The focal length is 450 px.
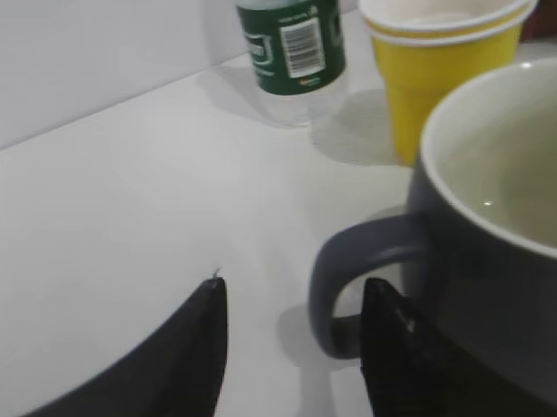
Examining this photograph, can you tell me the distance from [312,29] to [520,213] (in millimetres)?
137

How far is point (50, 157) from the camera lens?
318mm

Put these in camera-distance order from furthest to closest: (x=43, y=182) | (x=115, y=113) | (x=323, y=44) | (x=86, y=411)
(x=115, y=113)
(x=43, y=182)
(x=323, y=44)
(x=86, y=411)

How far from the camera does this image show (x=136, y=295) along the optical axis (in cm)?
21.3

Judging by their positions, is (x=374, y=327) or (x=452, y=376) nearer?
(x=452, y=376)

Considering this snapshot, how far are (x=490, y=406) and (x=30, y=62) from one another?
1.132ft

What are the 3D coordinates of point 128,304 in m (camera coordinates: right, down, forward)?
(-0.069, 0.044, 0.210)

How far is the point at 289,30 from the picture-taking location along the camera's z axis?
0.234 metres

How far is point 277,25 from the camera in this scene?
232 millimetres

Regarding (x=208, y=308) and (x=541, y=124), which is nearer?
(x=208, y=308)

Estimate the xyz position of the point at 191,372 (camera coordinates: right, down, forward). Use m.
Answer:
(-0.016, 0.031, 0.086)

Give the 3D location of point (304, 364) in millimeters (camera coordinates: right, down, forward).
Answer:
(10, 58, 171)

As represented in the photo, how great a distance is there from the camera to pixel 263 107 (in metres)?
0.297

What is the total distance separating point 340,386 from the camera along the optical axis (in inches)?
6.36

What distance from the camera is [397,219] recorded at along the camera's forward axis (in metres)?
0.130

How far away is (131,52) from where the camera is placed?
336 millimetres

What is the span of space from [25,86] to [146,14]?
0.100 m

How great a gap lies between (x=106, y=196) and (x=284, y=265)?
0.130 meters

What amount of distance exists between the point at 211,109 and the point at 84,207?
0.109 metres

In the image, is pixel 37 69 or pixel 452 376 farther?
pixel 37 69

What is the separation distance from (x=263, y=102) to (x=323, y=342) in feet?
0.594

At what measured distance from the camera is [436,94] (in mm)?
191

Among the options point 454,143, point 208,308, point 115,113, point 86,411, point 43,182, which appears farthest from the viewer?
point 115,113
